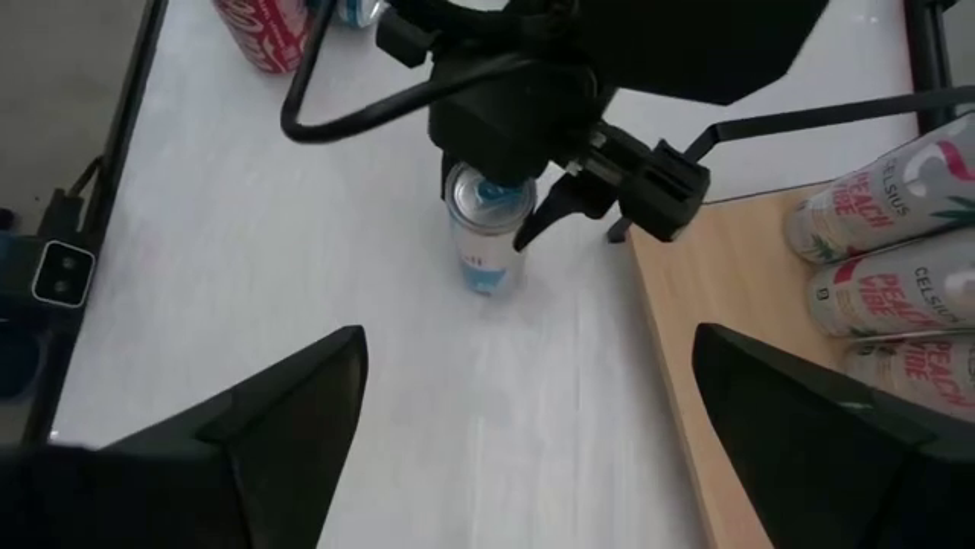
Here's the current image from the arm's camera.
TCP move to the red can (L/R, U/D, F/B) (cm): left by 17.7, up by 10.5, forward by 32.1
